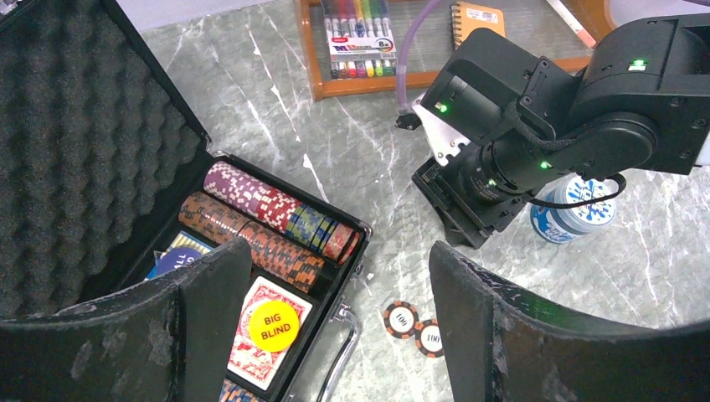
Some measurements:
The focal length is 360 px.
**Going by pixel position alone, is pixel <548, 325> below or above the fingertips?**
below

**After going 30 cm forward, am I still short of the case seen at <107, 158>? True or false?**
false

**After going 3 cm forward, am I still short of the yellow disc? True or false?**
true

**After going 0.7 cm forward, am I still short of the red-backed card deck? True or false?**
true

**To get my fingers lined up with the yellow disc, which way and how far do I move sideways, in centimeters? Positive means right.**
-7.2

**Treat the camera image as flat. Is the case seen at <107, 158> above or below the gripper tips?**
above

